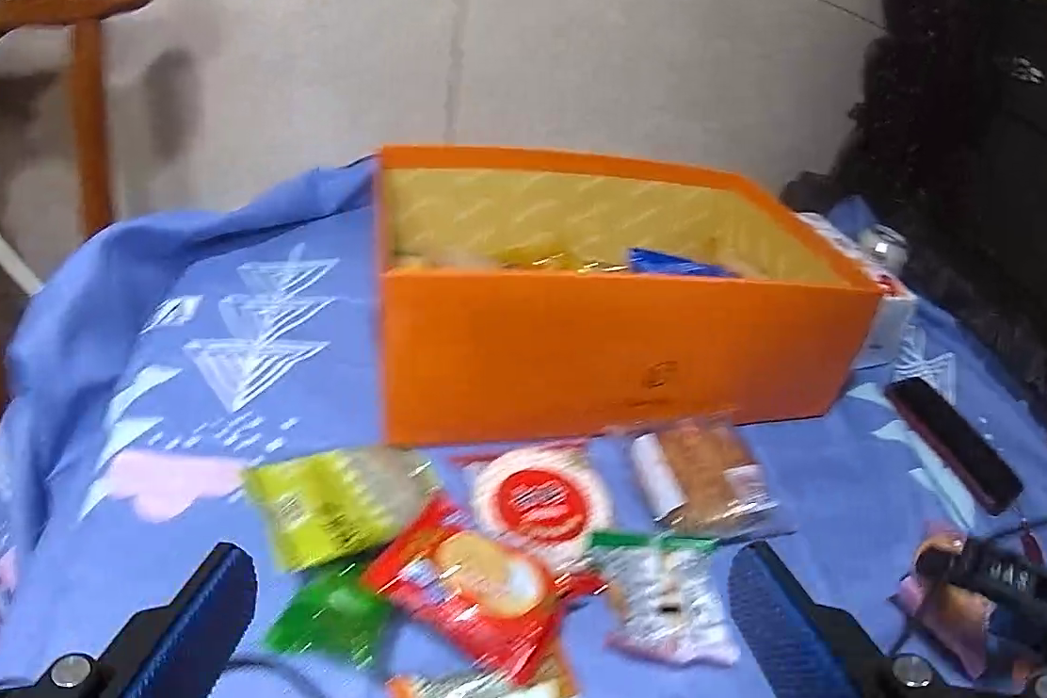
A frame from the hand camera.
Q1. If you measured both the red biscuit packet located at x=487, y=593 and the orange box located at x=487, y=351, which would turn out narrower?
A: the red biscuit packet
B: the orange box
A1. A

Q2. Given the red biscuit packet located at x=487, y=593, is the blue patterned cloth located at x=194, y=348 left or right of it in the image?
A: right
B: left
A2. B

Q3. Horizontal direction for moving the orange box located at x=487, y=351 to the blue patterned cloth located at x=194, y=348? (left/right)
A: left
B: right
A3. A

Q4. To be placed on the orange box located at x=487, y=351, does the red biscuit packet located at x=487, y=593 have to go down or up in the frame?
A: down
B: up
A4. B

